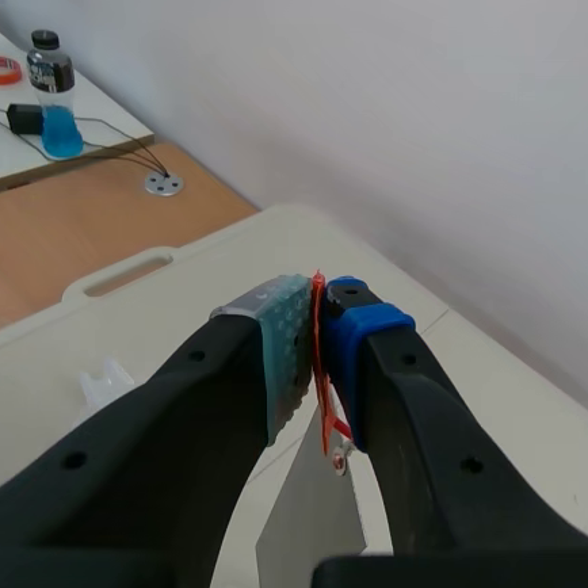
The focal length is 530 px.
The longest measurement of the blue solution at x=61, y=137 is around 91mm.
The depth at the blue solution at x=61, y=137 is 983mm.
